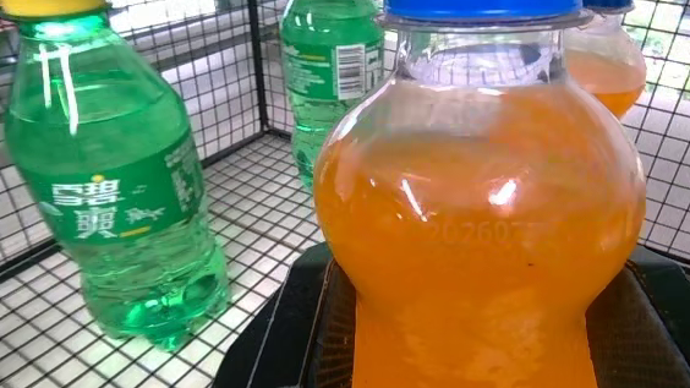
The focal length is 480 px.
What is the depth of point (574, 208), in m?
0.068
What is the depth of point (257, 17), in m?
0.437
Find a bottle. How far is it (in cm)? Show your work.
Location: (476, 296)
Edges: (319, 221), (642, 221)
Size in pixels = 642 - 319 = 323 px
Actual size: about 5.1 cm
Depth = focal length * actual size / size in pixels = 480 * 5.1 / 323 = 7.6 cm
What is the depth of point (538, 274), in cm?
6.9
